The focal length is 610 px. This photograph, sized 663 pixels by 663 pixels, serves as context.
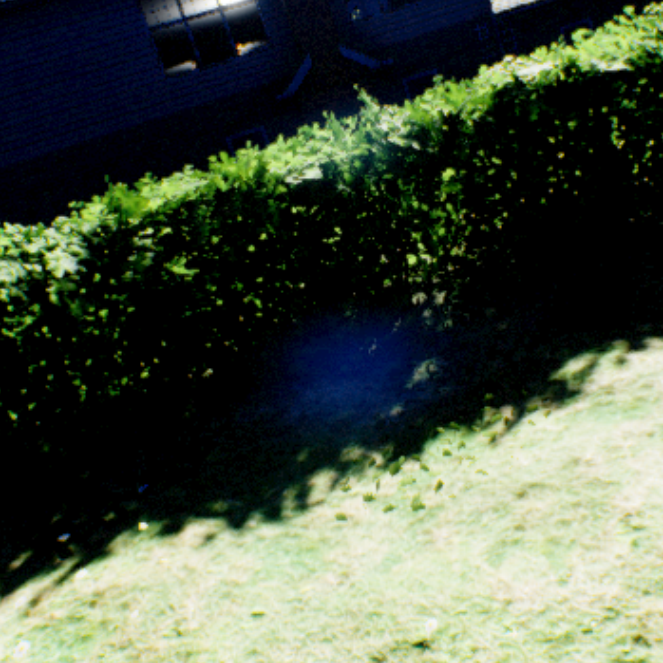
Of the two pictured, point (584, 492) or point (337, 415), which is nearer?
point (584, 492)

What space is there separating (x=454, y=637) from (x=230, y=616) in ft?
4.61

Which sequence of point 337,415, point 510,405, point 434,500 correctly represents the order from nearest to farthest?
point 434,500 < point 510,405 < point 337,415

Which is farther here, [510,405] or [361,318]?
[361,318]

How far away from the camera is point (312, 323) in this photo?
21.8 feet

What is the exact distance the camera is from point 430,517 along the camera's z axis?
4382 mm

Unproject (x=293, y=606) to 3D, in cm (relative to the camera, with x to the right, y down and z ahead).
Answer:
(-22, 162, 400)

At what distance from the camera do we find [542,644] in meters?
3.19

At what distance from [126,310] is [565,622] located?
4966 millimetres

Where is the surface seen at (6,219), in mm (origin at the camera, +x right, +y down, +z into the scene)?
(-7834, -2789, 14683)

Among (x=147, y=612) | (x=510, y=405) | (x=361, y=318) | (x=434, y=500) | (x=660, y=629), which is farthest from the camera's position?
(x=361, y=318)

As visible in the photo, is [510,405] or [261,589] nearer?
[261,589]

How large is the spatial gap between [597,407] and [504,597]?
6.17 ft

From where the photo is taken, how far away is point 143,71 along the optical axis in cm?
1428

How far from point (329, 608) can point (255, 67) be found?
13.9 metres

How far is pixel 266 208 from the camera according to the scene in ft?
19.4

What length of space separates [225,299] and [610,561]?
450cm

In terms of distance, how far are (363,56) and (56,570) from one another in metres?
13.3

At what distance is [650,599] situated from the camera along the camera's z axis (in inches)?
124

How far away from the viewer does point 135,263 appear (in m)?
6.18

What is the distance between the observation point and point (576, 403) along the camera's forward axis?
4939mm

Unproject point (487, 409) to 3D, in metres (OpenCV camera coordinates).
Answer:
(1.33, 0.63, 5.31)

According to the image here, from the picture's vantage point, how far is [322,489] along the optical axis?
5113mm
